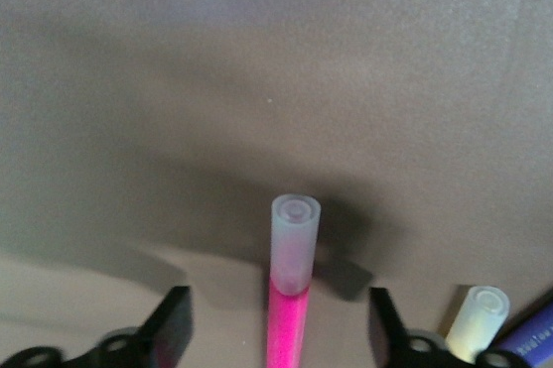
[request] How much should the hand move in the plane normal to the approach direction to point right at the pink marker at [287, 337] (metres)? Number only. Use signs: + is right and up.
[reply] (0.004, -0.007)
